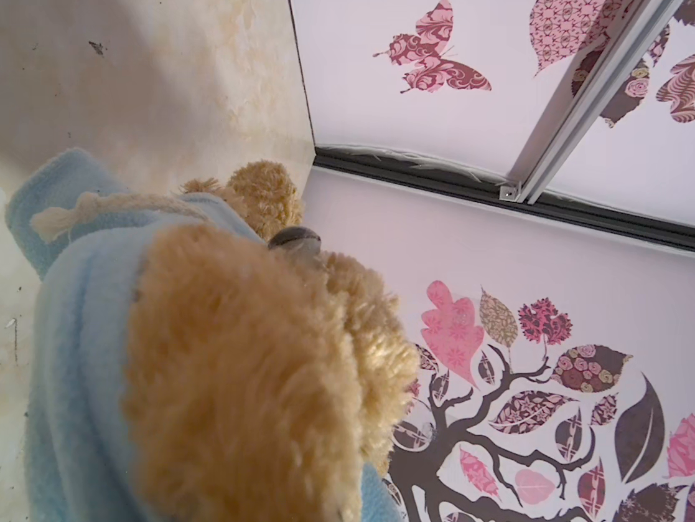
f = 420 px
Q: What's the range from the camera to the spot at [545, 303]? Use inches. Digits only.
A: 33.3
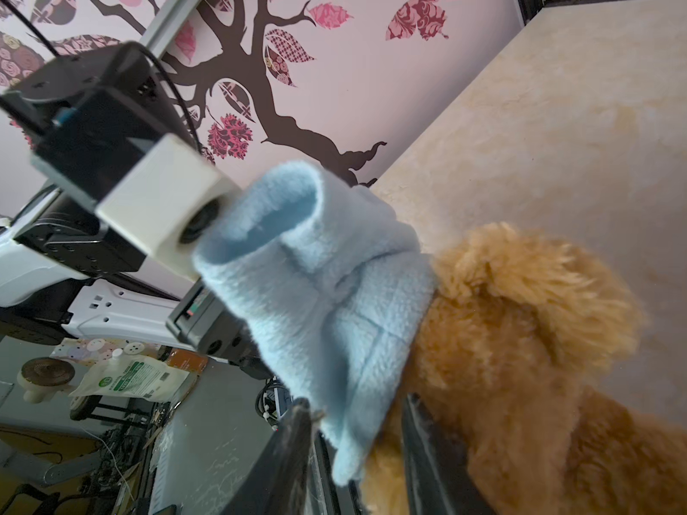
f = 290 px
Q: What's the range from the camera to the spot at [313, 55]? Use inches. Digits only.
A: 21.5
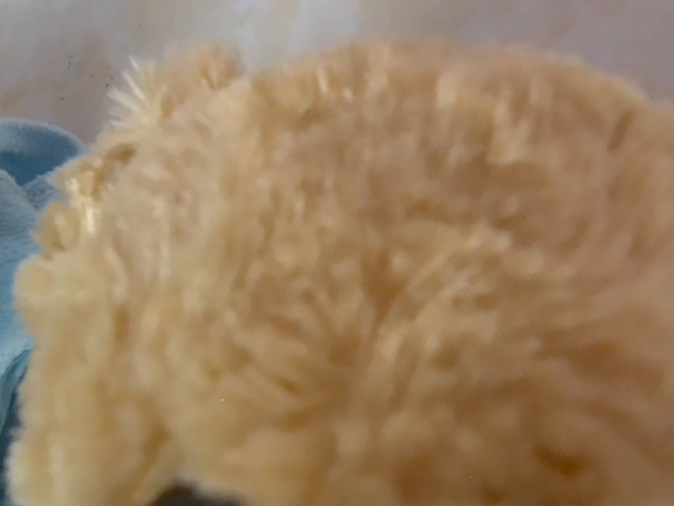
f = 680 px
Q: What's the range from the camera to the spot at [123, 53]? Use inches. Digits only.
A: 10.1
